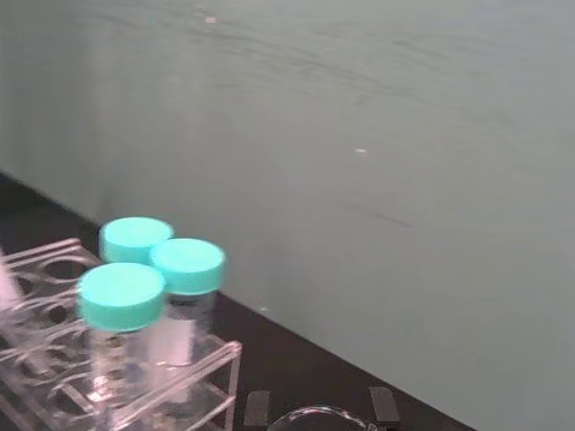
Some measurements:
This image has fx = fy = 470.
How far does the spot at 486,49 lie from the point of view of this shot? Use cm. 56.7 centimeters
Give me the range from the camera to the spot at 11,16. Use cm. 112.0 centimeters
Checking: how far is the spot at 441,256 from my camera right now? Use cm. 67.1 centimeters
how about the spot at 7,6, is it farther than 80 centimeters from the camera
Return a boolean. true
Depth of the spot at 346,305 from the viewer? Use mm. 795 millimeters
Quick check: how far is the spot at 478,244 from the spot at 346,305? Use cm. 25.4 centimeters
